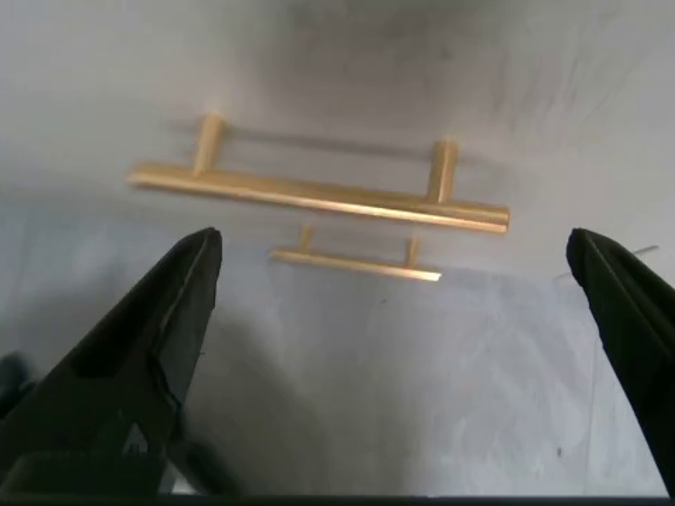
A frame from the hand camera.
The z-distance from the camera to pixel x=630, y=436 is 20.4 inches.
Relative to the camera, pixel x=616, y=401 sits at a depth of 20.7 inches.
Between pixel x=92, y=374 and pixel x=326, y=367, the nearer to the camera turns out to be pixel x=92, y=374.
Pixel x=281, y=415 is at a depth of 22.4 inches.
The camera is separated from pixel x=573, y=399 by 20.9 inches.
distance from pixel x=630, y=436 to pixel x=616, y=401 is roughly 1.6 inches
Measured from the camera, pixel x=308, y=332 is 22.9 inches away.
